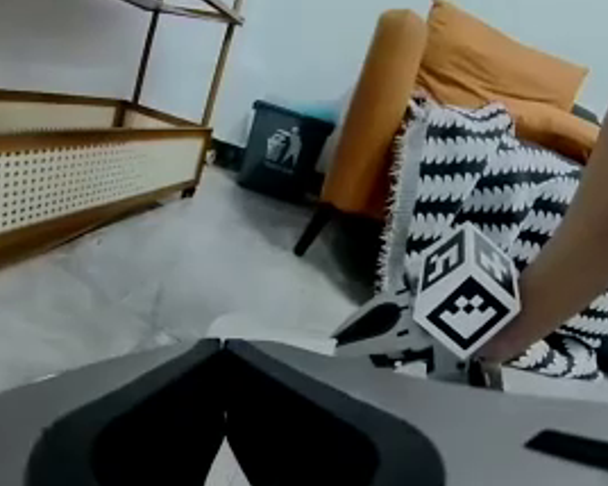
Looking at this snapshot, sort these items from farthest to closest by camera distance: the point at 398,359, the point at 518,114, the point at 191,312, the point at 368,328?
the point at 518,114 → the point at 191,312 → the point at 368,328 → the point at 398,359

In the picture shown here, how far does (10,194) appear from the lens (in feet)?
1.030

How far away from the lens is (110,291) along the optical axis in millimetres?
434

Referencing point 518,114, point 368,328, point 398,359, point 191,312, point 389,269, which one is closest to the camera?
point 398,359

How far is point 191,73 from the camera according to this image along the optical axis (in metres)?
1.098

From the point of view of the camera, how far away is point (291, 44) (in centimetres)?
117.6

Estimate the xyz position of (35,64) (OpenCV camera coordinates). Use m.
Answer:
(-0.555, -0.360, 0.506)

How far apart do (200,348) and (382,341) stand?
0.896 ft

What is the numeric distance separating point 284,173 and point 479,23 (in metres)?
0.778

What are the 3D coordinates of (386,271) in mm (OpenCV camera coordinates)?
(151, 53, 643)

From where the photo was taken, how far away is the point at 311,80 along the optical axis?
1216 millimetres

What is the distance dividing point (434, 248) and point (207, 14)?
0.690 meters

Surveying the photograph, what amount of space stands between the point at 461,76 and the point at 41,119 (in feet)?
3.652

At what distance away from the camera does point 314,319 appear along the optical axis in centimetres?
59.0

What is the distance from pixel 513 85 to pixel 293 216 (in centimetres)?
76.7

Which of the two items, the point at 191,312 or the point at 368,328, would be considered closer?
the point at 368,328

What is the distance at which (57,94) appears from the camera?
576 mm

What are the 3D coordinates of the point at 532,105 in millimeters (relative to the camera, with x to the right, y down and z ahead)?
(596, -317, 783)

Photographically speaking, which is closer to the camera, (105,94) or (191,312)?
(191,312)

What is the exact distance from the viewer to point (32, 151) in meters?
0.321

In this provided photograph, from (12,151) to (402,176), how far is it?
59.4 centimetres

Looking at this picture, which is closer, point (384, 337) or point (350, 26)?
point (384, 337)

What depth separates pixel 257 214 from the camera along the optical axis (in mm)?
939
